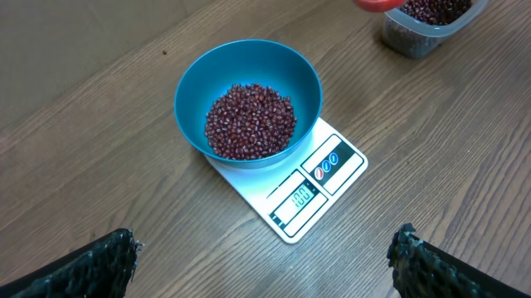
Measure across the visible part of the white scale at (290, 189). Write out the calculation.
Physical span ≈ 14.9 cm
Edge pixels: (248, 202), (327, 124)
Apparent span = √((327 − 248)² + (202 − 124)²) = 111 px
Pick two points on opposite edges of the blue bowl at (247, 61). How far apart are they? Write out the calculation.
Physical span ≈ 16.5 cm
Edge pixels: (204, 152), (292, 49)
Apparent span = √((292 − 204)² + (152 − 49)²) = 135 px
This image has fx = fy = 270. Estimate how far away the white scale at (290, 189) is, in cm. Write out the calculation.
Distance = focal length × physical span ÷ apparent span = 270 × 14.9 ÷ 111 = 36.2 cm
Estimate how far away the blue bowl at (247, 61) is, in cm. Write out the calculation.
Distance = focal length × physical span ÷ apparent span = 270 × 16.5 ÷ 135 = 33.0 cm
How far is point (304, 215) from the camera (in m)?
0.325
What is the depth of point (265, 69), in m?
0.366
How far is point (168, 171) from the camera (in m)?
0.379
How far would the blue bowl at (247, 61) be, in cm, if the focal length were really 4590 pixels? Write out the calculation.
Distance = focal length × physical span ÷ apparent span = 4590 × 16.5 ÷ 135 = 561.0 cm
